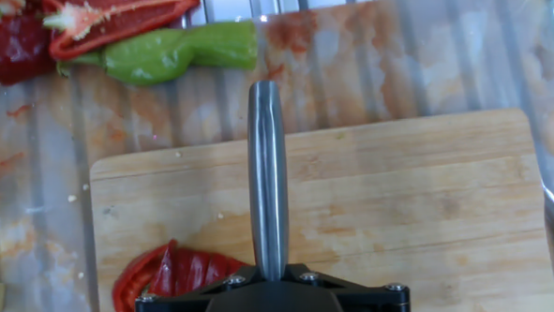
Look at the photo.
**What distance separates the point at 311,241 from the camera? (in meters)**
0.32 meters

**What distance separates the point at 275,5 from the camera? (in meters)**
0.36 meters

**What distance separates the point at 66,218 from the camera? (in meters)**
0.34 meters

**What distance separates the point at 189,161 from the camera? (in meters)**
0.33 meters

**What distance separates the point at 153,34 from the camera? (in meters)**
0.34 meters

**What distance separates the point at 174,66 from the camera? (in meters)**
0.33 meters

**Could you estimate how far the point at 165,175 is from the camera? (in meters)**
0.33 meters

